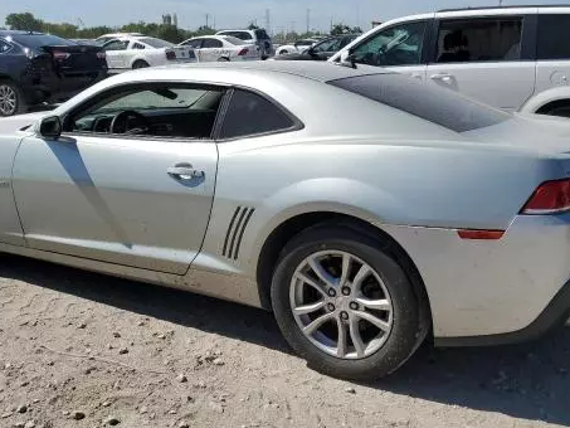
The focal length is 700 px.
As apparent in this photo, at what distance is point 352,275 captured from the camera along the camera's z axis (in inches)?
126

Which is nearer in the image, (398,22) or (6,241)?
(6,241)

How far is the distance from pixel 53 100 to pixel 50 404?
1067 cm

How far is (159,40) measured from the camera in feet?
83.6

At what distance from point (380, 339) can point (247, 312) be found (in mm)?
1164

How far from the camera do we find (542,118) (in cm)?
391

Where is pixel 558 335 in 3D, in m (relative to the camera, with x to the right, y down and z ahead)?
(1.43, 0.64, 3.71)

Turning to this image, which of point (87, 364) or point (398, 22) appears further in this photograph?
point (398, 22)

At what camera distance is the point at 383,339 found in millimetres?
3154

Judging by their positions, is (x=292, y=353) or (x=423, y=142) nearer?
(x=423, y=142)

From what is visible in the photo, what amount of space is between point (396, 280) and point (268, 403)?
2.61 feet

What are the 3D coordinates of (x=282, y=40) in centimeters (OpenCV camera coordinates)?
(-26, -1746, 7027)

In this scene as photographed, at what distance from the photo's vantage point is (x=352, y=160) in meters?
3.11

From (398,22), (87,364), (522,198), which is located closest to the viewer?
(522,198)

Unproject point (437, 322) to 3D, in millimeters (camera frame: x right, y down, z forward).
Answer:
(657, 470, 3039)

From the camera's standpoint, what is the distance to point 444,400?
10.3 feet

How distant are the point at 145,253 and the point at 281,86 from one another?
3.81 ft

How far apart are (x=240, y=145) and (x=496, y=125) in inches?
49.6

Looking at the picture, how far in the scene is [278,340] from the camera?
377 cm

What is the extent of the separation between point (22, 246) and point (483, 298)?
9.34 ft

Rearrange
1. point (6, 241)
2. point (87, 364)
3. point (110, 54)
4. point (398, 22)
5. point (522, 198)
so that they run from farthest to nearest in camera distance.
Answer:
point (110, 54)
point (398, 22)
point (6, 241)
point (87, 364)
point (522, 198)

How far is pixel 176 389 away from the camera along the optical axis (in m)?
3.23

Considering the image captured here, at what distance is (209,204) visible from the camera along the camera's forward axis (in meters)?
3.48
